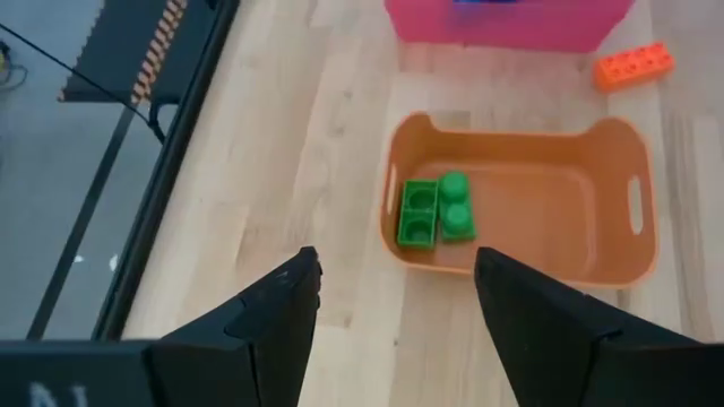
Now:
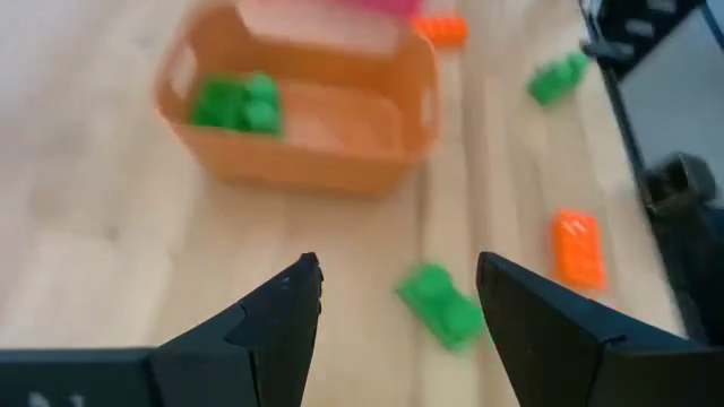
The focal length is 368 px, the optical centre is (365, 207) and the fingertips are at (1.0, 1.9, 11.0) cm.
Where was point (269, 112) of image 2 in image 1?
[465, 214]
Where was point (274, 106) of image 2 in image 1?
[467, 204]
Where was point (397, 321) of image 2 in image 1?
out of view
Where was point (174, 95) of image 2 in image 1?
[387, 216]
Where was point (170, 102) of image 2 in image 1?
[385, 225]
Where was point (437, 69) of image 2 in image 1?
[646, 152]
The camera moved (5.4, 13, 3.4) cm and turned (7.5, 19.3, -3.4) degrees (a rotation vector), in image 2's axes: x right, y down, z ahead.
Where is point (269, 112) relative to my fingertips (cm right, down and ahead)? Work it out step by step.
Match in image 1: (465, 214)
Lens distortion: small
Without the rotation = (465, 214) rotated by (-7.5, -19.3, 3.4) degrees = (337, 264)
Parallax in y = 264 − 112 = 152 px
Pixels from centre = 264 − 207 = 57 px
Depth = (focal length × move down − pixels from centre × move ahead) / parallax = (368 × 13 − 57 × 3.4) / 152 = (4784 − 193.8) / 152 = 4590.2 / 152 = 30.2 cm
Right of the camera = (x − centre x) × depth / focal length = (269 − 365) × 30.2 / 368 = -7.9 cm
Down from the camera = (y − centre y) × depth / focal length = (112 − 207) × 30.2 / 368 = -7.8 cm
From the fingertips = (right, down, depth) − fingertips = (-7.9, -7.8, 30.2) − (1.0, 1.9, 11.0) = (-8.9, -9.7, 19.2) cm
Between the fingers? no
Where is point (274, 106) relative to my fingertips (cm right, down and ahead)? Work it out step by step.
Match in image 1: (467, 204)
Lens distortion: small
Without the rotation = (467, 204) rotated by (-7.5, -19.3, 3.4) degrees = (339, 254)
Parallax in y = 254 − 106 = 148 px
Pixels from centre = 254 − 207 = 47 px
Depth = (focal length × move down − pixels from centre × move ahead) / parallax = (368 × 13 − 47 × 3.4) / 148 = (4784 − 159.8) / 148 = 4624.2 / 148 = 31.2 cm
Right of the camera = (x − centre x) × depth / focal length = (274 − 365) × 31.2 / 368 = -7.7 cm
Down from the camera = (y − centre y) × depth / focal length = (106 − 207) × 31.2 / 368 = -8.6 cm
From the fingertips = (right, down, depth) − fingertips = (-7.7, -8.6, 31.2) − (1.0, 1.9, 11.0) = (-8.7, -10.5, 20.2) cm
Between the fingers? no
